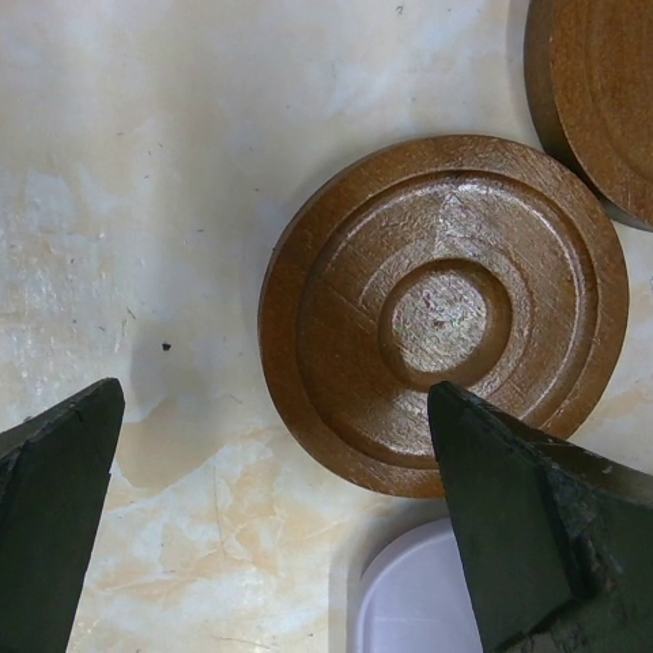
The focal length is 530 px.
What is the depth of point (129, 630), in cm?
18.8
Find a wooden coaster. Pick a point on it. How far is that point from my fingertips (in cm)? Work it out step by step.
Where the fingertips would meet: pixel (275, 395), depth ~ 14.9 cm
Wooden coaster: pixel (457, 259), depth ~ 15.1 cm
Forward = object depth - fingertip depth = 15.1 - 14.9 = 0.2 cm
Right of the fingertips ~ 5.2 cm
Down from the fingertips ~ -3.9 cm
Total distance = sqrt(forward**2 + right**2 + down**2) = sqrt(0.2**2 + 5.2**2 + (-3.9)**2) = 6.5 cm
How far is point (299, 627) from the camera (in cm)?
19.2
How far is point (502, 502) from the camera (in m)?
0.100
